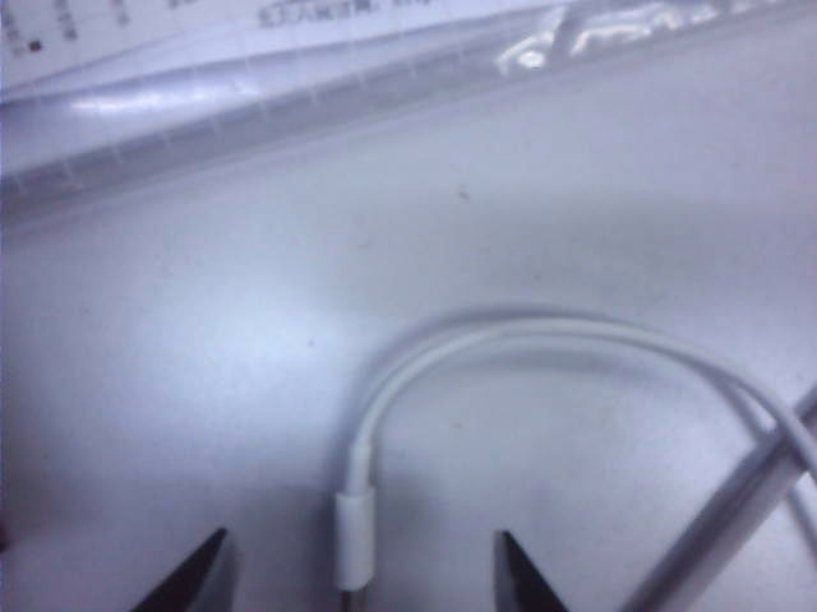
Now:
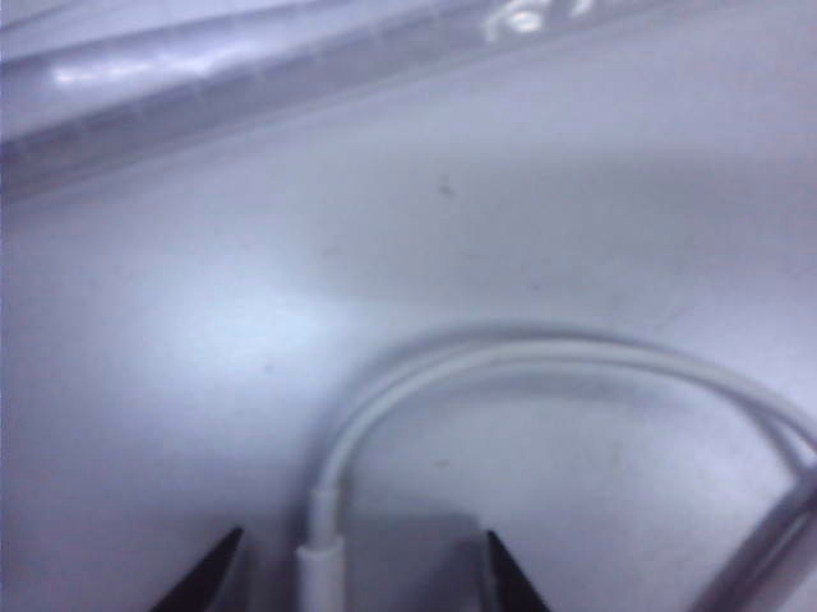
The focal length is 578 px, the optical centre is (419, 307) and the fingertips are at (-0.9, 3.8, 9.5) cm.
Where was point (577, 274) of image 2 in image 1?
[574, 266]
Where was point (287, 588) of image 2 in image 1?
[326, 531]
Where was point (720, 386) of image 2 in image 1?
[692, 360]
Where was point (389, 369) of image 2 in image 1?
[411, 345]
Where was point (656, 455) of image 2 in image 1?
[637, 419]
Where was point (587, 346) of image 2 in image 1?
[582, 324]
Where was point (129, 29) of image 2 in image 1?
[159, 69]
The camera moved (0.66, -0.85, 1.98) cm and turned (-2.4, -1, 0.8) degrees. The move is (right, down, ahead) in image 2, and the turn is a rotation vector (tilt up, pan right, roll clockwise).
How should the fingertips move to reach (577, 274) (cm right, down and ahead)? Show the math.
Same point in image 1: (574, 266)
Lens distortion: small
Without the rotation = (574, 266) rotated by (2.4, 1, -0.8) degrees = (585, 239)
Shift in y = 239 - 274 = -35 px
Pixels from centre = 239 - 307 = -68 px
Depth = (focal length * move down - pixels from centre * move ahead) / shift = (578 * (-0.85) - (-68) * 1.98) / (-35) = (-491.3 - (-134.64)) / (-35) = -356.66 / (-35) = 10.2 cm
Right of the camera = (x - centre x) * depth / focal length = (577 - 419) * 10.2 / 578 = 2.8 cm
Down from the camera = (y - centre y) * depth / focal length = (274 - 307) * 10.2 / 578 = -0.6 cm
Offset = (right, down, depth) - fingertips = (2.8, -0.6, 10.2) - (-0.9, 3.8, 9.5) = (3.7, -4.4, 0.7) cm
Would the fingertips close on that exact spot? no
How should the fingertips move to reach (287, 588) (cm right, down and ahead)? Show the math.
Same point in image 1: (326, 531)
Lens distortion: small
Without the rotation = (326, 531) rotated by (2.4, 1, -0.8) degrees = (341, 504)
Shift in y = 504 - 588 = -84 px
Pixels from centre = 504 - 307 = 197 px
Depth = (focal length * move down - pixels from centre * move ahead) / shift = (578 * (-0.85) - 197 * 1.98) / (-84) = (-491.3 - 390.06) / (-84) = -881.36 / (-84) = 10.5 cm
Right of the camera = (x - centre x) * depth / focal length = (287 - 419) * 10.5 / 578 = -2.4 cm
Down from the camera = (y - centre y) * depth / focal length = (588 - 307) * 10.5 / 578 = 5.1 cm
Offset = (right, down, depth) - fingertips = (-2.4, 5.1, 10.5) - (-0.9, 3.8, 9.5) = (-1.5, 1.3, 1.0) cm
Would the fingertips close on that exact spot? maybe
